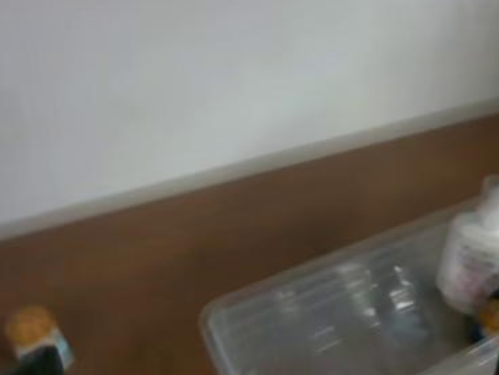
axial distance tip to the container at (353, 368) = 24cm
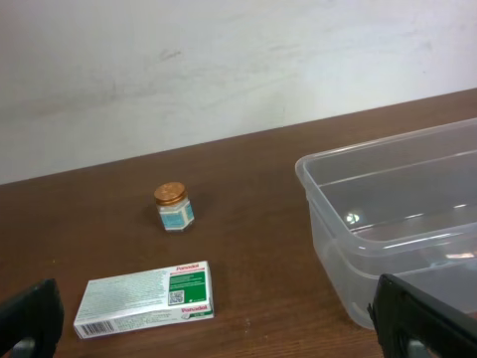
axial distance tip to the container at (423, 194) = 21cm
